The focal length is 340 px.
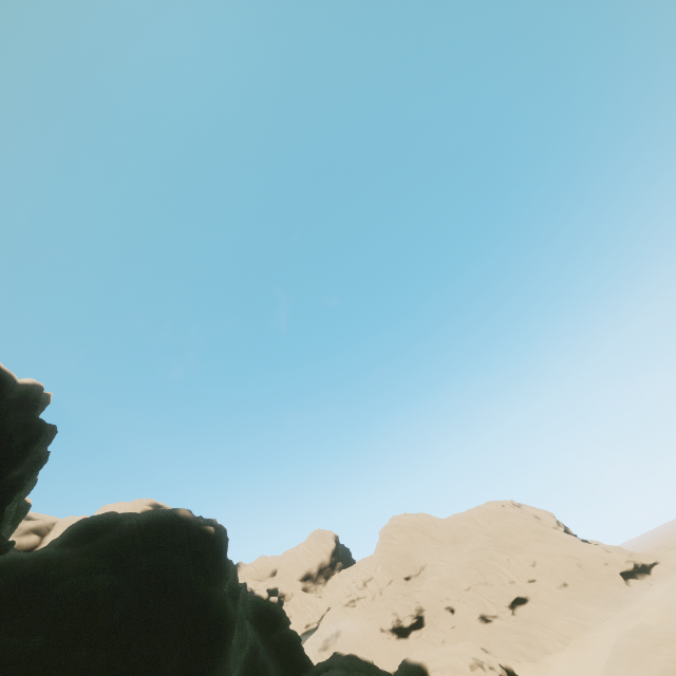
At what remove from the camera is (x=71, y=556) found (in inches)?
738

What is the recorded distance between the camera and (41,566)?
1744cm

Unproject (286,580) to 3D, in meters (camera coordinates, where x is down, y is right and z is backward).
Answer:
(51.19, -10.82, -71.38)

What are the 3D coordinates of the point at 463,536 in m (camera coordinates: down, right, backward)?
(35.67, 22.54, -60.88)

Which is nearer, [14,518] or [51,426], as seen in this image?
[51,426]

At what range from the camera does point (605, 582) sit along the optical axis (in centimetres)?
4353

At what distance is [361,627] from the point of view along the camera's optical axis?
55062 mm

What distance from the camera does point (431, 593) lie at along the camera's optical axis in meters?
53.8

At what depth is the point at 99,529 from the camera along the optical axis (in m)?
22.1

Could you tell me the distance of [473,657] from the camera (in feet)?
66.8

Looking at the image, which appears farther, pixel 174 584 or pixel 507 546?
pixel 507 546

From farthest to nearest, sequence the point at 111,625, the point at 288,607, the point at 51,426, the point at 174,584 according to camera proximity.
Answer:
the point at 288,607 → the point at 51,426 → the point at 174,584 → the point at 111,625

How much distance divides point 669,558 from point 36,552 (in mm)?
67149

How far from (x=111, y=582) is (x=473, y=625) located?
52.4 m

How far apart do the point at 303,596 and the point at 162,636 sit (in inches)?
2527

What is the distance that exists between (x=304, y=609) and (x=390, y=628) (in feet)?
61.6

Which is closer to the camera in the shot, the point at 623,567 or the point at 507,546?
the point at 623,567

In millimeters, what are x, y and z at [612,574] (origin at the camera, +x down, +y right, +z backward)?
(30753, 35707, -44031)

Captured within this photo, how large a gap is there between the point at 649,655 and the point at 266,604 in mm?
32201

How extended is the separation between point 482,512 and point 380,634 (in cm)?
2626

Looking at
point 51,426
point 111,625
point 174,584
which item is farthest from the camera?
point 51,426

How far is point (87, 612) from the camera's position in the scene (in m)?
14.7

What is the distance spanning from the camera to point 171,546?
19672 millimetres
